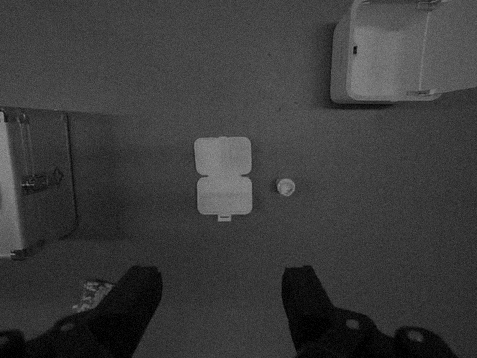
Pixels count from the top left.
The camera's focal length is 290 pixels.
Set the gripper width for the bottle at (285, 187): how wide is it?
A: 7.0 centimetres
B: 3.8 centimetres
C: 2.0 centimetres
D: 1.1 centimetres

B

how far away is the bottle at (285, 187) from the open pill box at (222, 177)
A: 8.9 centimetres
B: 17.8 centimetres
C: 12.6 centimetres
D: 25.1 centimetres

C

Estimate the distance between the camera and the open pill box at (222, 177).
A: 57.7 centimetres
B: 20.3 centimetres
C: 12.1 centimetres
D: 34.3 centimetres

A

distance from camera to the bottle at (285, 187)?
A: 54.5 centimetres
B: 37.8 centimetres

A

